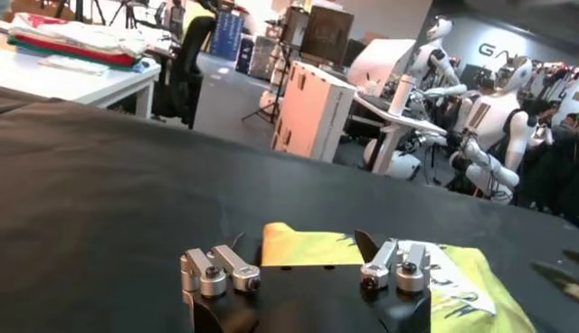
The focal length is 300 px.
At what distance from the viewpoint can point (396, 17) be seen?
7287 mm

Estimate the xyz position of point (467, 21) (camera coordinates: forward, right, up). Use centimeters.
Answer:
(688.0, 414.6, 341.6)

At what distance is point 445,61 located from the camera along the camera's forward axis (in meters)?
2.566

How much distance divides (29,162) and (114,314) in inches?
9.70

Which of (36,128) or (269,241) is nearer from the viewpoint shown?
(269,241)

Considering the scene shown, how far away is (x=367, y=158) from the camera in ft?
10.138

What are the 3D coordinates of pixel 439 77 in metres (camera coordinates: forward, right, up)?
(2.796, 1.414, 0.854)

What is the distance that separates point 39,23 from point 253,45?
5.988 m

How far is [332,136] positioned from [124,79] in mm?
790

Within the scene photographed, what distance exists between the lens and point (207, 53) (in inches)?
290.66

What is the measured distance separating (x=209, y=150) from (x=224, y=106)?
10.859 ft

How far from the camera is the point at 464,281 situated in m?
0.318

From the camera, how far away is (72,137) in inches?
16.67

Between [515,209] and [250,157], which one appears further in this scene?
[515,209]

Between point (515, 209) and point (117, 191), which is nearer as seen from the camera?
point (117, 191)

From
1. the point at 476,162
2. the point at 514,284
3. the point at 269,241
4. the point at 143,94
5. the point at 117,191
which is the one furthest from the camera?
the point at 476,162

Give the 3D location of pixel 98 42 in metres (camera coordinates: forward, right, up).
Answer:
(0.790, -0.514, 0.336)

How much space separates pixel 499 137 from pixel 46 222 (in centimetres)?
218.9

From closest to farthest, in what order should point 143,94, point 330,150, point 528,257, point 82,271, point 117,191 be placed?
1. point 82,271
2. point 117,191
3. point 528,257
4. point 143,94
5. point 330,150

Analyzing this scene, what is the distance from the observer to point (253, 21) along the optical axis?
24.456 feet

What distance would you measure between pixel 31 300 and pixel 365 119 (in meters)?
3.927

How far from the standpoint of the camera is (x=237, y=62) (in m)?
6.789

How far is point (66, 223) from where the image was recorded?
0.921 feet
